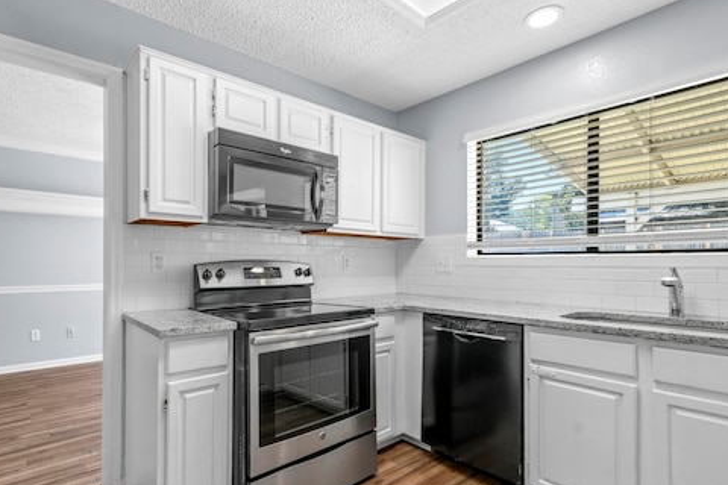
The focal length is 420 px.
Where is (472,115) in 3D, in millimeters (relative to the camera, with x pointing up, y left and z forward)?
(911, -782, 3170)

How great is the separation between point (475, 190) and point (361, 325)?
1497 mm

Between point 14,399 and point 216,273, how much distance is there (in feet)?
9.29

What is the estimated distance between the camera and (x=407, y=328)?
107 inches

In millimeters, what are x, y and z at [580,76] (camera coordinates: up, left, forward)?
(979, -1281, 2639)

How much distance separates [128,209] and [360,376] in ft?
5.00

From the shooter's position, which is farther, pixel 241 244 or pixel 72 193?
pixel 72 193

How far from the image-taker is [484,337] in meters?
2.28

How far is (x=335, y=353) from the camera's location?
219 centimetres

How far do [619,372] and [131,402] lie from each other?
2.30m

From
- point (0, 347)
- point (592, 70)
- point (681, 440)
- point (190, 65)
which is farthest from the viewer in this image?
point (0, 347)

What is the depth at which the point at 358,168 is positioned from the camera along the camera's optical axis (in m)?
2.95

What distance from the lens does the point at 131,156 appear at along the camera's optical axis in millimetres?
2128

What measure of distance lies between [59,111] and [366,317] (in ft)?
12.0

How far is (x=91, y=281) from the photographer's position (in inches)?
197

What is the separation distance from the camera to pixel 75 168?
5.01m

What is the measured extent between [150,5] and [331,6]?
95 centimetres

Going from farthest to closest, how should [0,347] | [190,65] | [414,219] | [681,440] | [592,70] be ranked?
1. [0,347]
2. [414,219]
3. [592,70]
4. [190,65]
5. [681,440]

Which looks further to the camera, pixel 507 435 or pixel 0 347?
pixel 0 347

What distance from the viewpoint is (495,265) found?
2.97 m

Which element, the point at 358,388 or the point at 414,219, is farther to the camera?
the point at 414,219

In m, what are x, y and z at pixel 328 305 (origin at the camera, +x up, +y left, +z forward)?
(-0.39, 0.22, 2.55)

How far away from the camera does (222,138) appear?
214 cm
